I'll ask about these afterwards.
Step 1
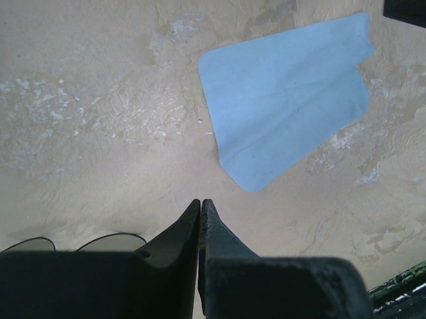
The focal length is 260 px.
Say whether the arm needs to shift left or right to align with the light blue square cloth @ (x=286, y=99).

right

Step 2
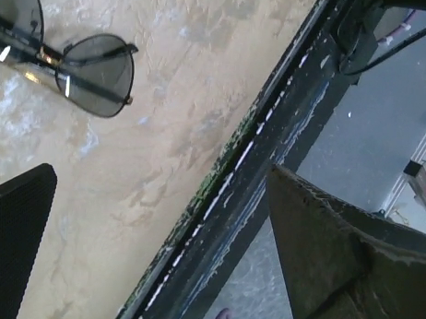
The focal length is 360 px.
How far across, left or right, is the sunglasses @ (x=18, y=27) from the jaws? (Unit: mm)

left: 84 mm

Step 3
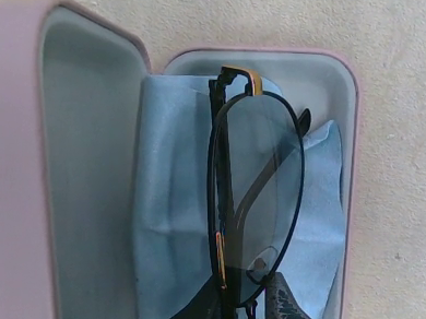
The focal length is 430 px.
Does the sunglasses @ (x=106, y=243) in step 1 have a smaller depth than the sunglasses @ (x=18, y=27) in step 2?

no

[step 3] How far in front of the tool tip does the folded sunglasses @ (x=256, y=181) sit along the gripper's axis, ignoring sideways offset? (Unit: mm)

18 mm

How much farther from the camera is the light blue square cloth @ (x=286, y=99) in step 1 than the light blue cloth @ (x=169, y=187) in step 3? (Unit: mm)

79 mm

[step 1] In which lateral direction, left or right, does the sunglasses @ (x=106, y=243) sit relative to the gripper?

left

